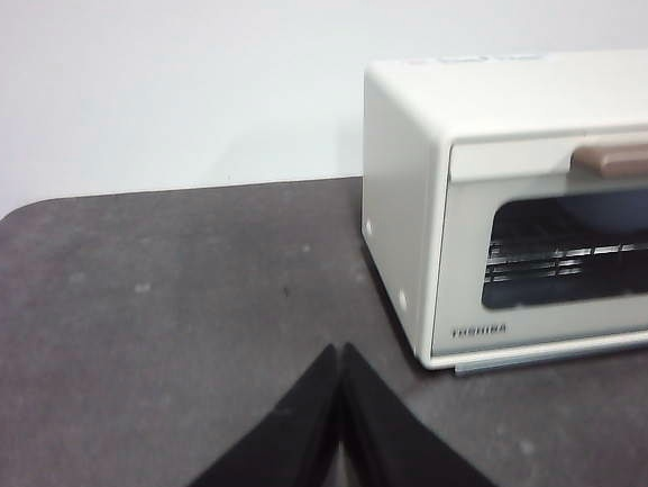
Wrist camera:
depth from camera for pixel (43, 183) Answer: ~70.8 cm
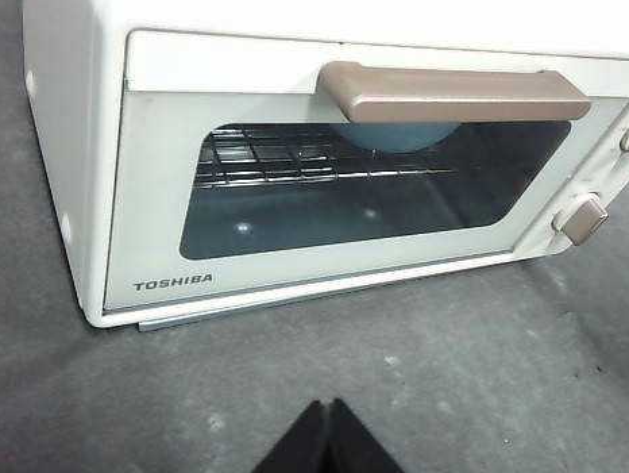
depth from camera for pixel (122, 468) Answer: ~30.5 cm
